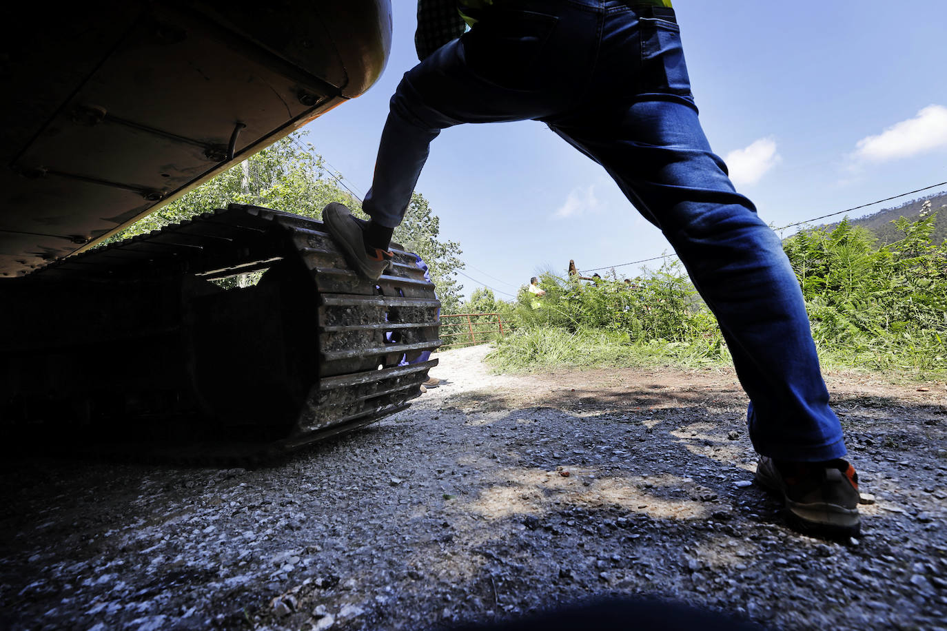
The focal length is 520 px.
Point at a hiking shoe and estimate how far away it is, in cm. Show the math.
Position in the image: (815, 494)
Edge pixels: (757, 464), (861, 522)
Apparent span = sqrt((861 - 757)**2 + (522 - 464)**2) = 119 px
True span ~ 21.5 cm
Distance = focal length * true span / apparent span = 520 * 21.5 / 119 = 93.9 cm
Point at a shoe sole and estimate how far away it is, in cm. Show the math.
Position in the image: (813, 512)
Edge pixels: (756, 479), (857, 534)
Apparent span = sqrt((857 - 756)**2 + (534 - 479)**2) = 115 px
True span ~ 20.5 cm
Distance = focal length * true span / apparent span = 520 * 20.5 / 115 = 92.7 cm
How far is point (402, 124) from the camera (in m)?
1.360
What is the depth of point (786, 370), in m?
0.975
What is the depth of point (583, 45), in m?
1.052
